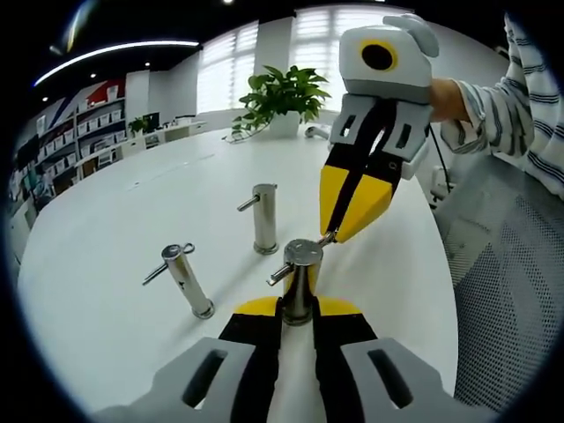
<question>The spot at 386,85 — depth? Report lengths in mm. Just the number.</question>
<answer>107</answer>
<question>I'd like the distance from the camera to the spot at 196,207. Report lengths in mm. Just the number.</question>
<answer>245</answer>
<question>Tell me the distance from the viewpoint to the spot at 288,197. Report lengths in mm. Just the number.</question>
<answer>284</answer>
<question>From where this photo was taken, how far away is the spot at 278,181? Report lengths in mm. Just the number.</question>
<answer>335</answer>
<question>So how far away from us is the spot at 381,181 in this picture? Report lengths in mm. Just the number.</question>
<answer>104</answer>
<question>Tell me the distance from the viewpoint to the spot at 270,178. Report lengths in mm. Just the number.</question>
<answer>350</answer>
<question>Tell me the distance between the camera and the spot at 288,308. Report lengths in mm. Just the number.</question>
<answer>111</answer>
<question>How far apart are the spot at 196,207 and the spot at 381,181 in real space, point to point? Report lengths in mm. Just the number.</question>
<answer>239</answer>
